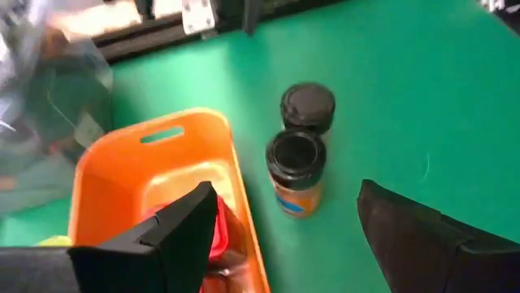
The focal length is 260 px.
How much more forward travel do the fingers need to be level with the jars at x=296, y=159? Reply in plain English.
The approach-axis offset between the TCP and the jars at x=296, y=159 is 0.079 m.
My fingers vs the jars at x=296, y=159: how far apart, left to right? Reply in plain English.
With respect to the gripper tips, the lateral displacement of the jars at x=296, y=159 is 0.014 m to the right.
